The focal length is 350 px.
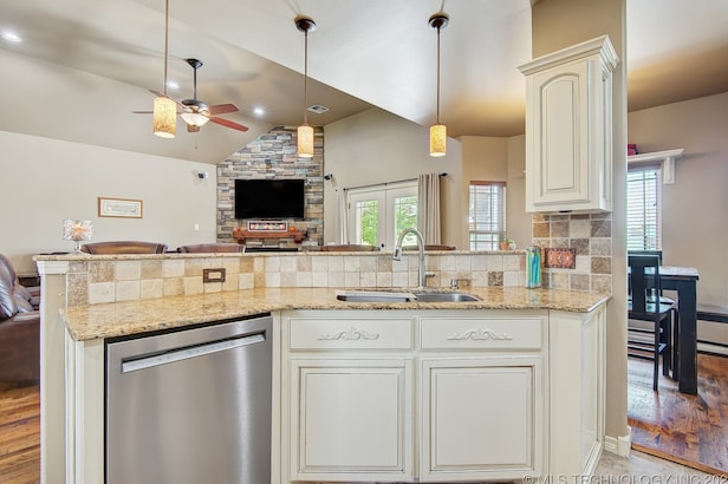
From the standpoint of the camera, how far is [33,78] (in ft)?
14.4

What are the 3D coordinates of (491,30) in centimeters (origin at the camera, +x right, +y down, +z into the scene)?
(95, -158, 260)

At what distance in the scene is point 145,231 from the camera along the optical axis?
6.05m

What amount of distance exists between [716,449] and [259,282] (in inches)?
103

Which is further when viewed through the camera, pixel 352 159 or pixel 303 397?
pixel 352 159

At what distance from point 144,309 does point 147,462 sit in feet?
1.74

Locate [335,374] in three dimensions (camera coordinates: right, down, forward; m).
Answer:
(-0.12, 0.57, 1.48)

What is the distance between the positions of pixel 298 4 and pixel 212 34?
0.79m

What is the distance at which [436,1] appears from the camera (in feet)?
7.52

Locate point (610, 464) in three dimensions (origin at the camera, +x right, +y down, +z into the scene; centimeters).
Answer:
(124, 112, 176)

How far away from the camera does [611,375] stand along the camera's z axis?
1.88 meters

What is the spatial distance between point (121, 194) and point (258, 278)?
5.23 meters

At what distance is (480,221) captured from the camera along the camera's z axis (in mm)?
5282

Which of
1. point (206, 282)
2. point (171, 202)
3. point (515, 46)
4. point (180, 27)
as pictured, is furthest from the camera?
point (171, 202)

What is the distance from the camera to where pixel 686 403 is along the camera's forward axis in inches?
93.7

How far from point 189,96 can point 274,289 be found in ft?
14.9

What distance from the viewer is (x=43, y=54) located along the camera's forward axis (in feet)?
13.5

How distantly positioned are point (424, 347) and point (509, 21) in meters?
2.39

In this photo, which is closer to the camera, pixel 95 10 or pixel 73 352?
pixel 73 352

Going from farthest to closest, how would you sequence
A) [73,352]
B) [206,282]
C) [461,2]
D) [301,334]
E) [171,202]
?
[171,202] > [461,2] > [206,282] > [301,334] > [73,352]

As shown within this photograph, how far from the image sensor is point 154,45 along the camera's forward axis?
379 centimetres

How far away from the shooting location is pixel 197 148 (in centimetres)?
642

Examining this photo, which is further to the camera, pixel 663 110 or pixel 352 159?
pixel 352 159
